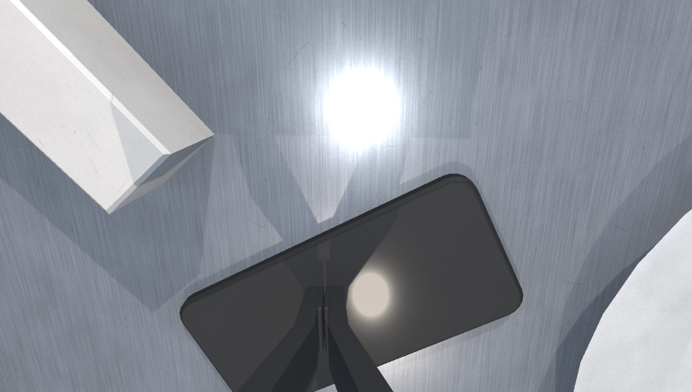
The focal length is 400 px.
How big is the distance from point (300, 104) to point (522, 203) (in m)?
0.10

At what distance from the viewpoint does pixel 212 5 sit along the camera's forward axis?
147mm

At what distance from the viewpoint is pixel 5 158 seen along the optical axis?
168 mm

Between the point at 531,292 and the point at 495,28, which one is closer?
the point at 495,28

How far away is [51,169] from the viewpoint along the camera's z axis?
16.9 cm

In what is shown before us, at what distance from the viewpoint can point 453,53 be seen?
149 mm

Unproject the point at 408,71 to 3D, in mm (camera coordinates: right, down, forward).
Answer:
(23, -47, 151)

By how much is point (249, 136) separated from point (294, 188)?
28 millimetres

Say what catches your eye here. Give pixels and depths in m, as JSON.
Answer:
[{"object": "phone", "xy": [386, 273], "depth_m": 0.168}, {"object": "block", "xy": [91, 100], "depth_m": 0.119}]

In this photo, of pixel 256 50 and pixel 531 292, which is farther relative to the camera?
pixel 531 292

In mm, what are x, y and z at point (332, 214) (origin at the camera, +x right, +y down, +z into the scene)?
(-6, 8, 170)

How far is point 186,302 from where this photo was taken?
7.00 inches

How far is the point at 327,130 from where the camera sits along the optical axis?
6.26 inches

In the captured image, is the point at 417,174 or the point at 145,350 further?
the point at 145,350

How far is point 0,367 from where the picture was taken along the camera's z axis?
20.2cm

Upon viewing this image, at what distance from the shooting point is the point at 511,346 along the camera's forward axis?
186 mm

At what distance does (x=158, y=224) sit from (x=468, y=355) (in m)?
0.15

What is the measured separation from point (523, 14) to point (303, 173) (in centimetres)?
10.1
